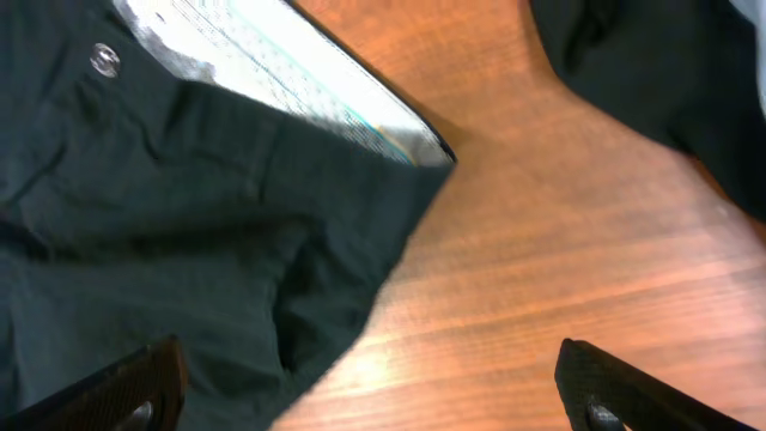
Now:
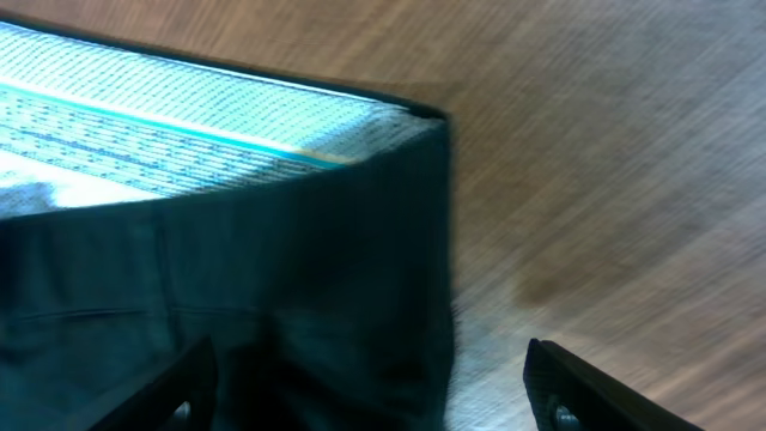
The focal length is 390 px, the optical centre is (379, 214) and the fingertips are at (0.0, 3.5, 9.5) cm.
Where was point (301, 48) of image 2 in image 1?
[404, 77]
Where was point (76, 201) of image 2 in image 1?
[229, 85]
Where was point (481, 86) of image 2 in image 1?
[482, 149]
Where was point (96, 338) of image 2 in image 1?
[210, 169]
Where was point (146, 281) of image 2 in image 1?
[257, 154]
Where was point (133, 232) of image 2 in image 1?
[261, 123]
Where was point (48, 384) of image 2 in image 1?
[168, 181]
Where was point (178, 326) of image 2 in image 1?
[263, 190]
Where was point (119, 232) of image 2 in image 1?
[252, 118]
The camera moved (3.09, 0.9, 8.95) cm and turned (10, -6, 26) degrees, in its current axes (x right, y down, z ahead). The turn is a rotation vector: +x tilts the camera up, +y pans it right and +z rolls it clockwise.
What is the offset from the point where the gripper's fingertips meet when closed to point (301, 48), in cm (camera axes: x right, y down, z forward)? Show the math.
Match in image 1: (404, 77)
Lens distortion: small
Without the rotation = (404, 77) rotated by (-10, 6, -26) degrees = (396, 141)
Disparity in x = 396 - 301 = 95 px
Pixels from centre = 396 - 379 = 17 px
Depth = (focal length · move right - pixels from centre · move ahead) / disparity = (390 · 3.09 - 17 · 8.95) / 95 = (1205.1 - 152.15) / 95 = 1052.95 / 95 = 11.1 cm
Right of the camera = (x - centre x) · depth / focal length = (301 - 379) · 11.1 / 390 = -2.2 cm
Down from the camera = (y - centre y) · depth / focal length = (48 - 214) · 11.1 / 390 = -4.7 cm
From the fingertips = (right, down, depth) - fingertips = (-2.2, -4.7, 11.1) - (0.0, 3.5, 9.5) = (-2.2, -8.2, 1.6) cm
Is that point where the fingertips would close? no
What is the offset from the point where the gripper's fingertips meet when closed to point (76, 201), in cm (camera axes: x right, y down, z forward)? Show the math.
Match in image 1: (229, 85)
Lens distortion: small
Without the rotation = (229, 85) rotated by (-10, 6, -26) degrees = (253, 222)
Disparity in x = 253 - 76 = 177 px
Pixels from centre = 253 - 379 = -126 px
Depth = (focal length · move right - pixels from centre · move ahead) / disparity = (390 · 3.09 - (-126) · 8.95) / 177 = (1205.1 - (-1127.7)) / 177 = 2332.8 / 177 = 13.2 cm
Right of the camera ≈ -10.4 cm
Down from the camera ≈ -0.4 cm
From the fingertips = (right, down, depth) - fingertips = (-10.4, -0.4, 13.2) - (0.0, 3.5, 9.5) = (-10.4, -3.9, 3.7) cm
Is that point where the fingertips would close? no
